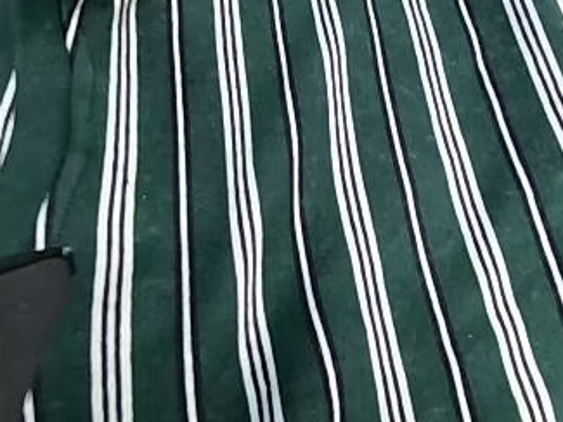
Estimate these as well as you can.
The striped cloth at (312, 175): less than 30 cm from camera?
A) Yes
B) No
A) Yes

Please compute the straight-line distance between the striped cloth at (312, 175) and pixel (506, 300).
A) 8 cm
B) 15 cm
A) 8 cm

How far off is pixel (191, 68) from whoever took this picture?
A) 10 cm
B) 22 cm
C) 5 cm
B) 22 cm

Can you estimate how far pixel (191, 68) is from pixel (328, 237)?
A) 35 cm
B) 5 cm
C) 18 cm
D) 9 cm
D) 9 cm

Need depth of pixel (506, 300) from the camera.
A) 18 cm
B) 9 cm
A) 18 cm

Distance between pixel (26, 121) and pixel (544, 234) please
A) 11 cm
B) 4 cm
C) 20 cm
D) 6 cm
C) 20 cm

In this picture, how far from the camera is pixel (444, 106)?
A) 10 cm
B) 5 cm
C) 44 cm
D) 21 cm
D) 21 cm

